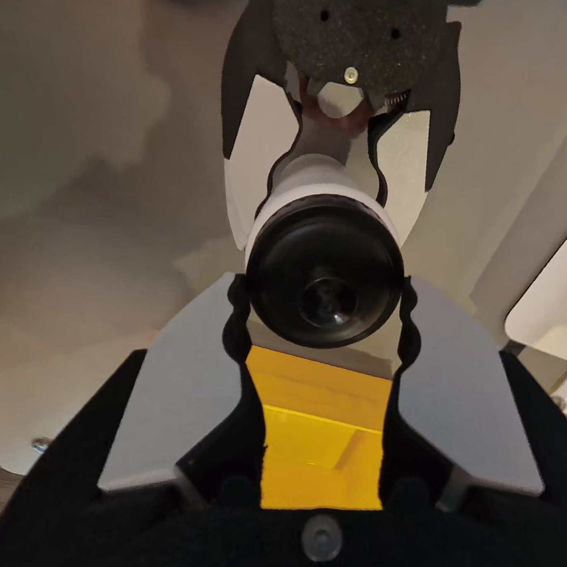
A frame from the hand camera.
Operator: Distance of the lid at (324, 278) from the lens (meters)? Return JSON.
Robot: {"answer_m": 0.129}
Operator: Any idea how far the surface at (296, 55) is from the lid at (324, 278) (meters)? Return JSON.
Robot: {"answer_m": 0.096}
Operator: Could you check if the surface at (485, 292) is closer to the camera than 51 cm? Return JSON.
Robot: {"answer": true}
